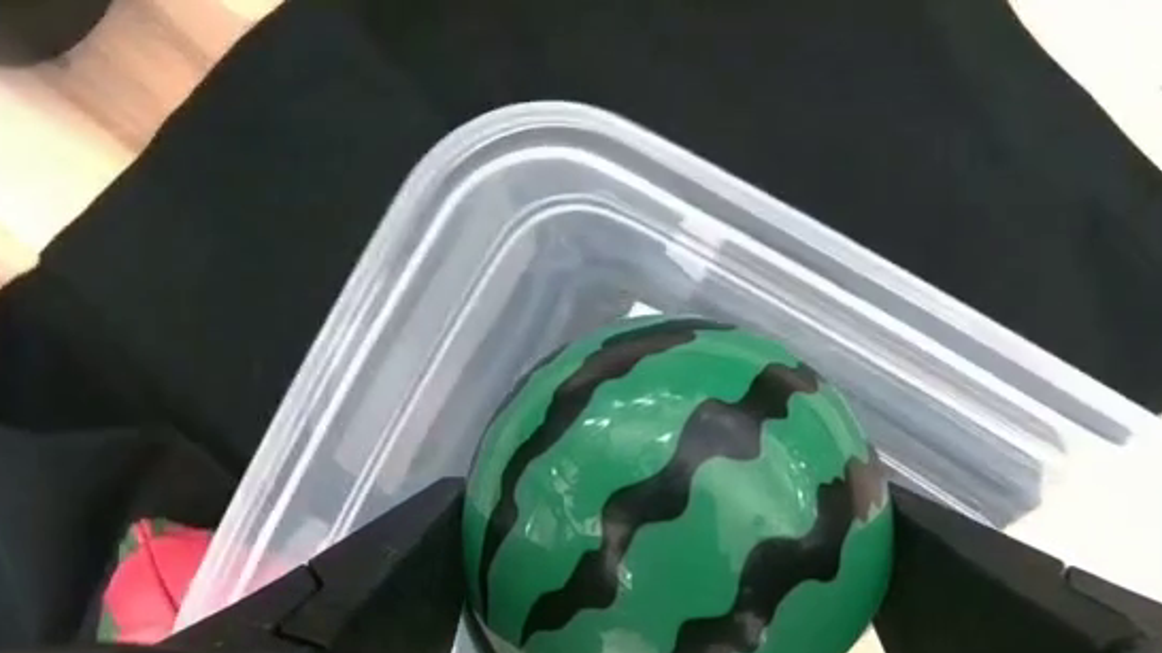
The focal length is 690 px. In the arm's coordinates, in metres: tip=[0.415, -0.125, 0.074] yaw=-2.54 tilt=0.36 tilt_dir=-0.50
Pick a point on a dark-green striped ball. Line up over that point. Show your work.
Dark-green striped ball: at (675, 558)
Going straight down, the gripper lands at: (675, 506)
Offset right in the picture: about 0.001 m
Offset up in the picture: about 0.000 m
Picture right, in the arm's axes = (cos(yaw), sin(yaw)) = (cos(-2.54), sin(-2.54)) = (-0.824, -0.566)
Picture up, in the arm's axes = (-sin(yaw), cos(yaw)) = (0.566, -0.824)
Move = offset right * picture right + offset up * picture up = 0.001 * (-0.824, -0.566) + 0.000 * (0.566, -0.824) = (-0.001, -0.001) m
New position = tip + move = (0.415, -0.125) + (-0.001, -0.001) = (0.414, -0.126) m
Distance to move = sqrt((-0.001)^2 + (-0.001)^2) = 0.001 m
Lined up before the move (within 0.02 m)? 0.001 < 0.02, so yes
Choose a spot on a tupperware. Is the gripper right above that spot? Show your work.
Tupperware: at (394, 235)
Going straight down, the gripper lands at: (675, 506)
Offset right in the picture: about -0.042 m
Offset up in the picture: about 0.041 m
Picture right, in the arm's axes = (cos(yaw), sin(yaw)) = (cos(-2.54), sin(-2.54)) = (-0.824, -0.566)
Picture up, in the arm's axes = (-sin(yaw), cos(yaw)) = (0.566, -0.824)
Move = offset right * picture right + offset up * picture up = -0.042 * (-0.824, -0.566) + 0.041 * (0.566, -0.824) = (0.058, -0.010) m
New position = tip + move = (0.415, -0.125) + (0.058, -0.010) = (0.473, -0.135) m
Distance to move = sqrt(0.058^2 + (-0.010)^2) = 0.059 m
Lined up (within 0.02 m)? 0.059 >= 0.02, so no
